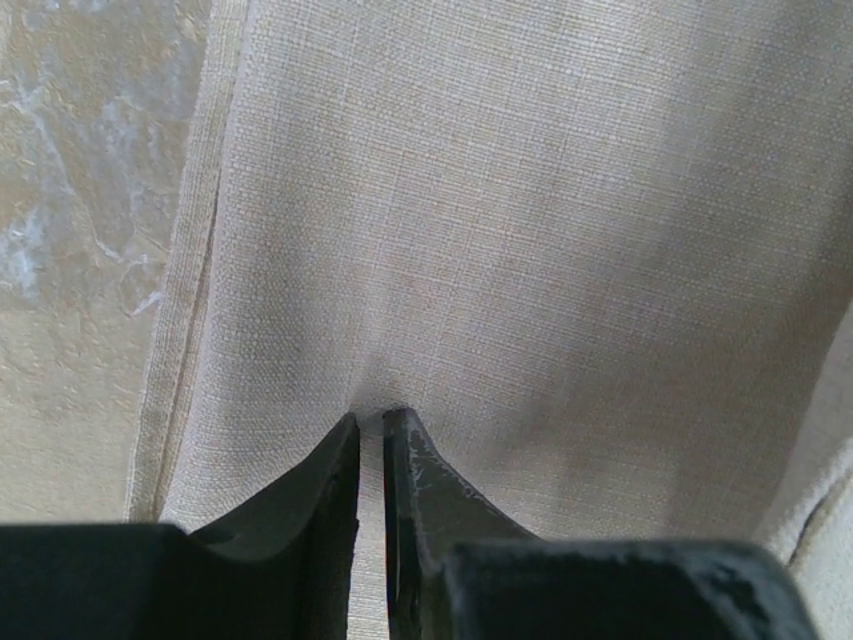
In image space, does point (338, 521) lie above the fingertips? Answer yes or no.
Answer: No.
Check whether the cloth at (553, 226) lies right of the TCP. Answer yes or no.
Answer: Yes.
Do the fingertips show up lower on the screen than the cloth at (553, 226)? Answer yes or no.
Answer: Yes.
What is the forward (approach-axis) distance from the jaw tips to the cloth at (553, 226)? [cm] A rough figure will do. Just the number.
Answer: 3
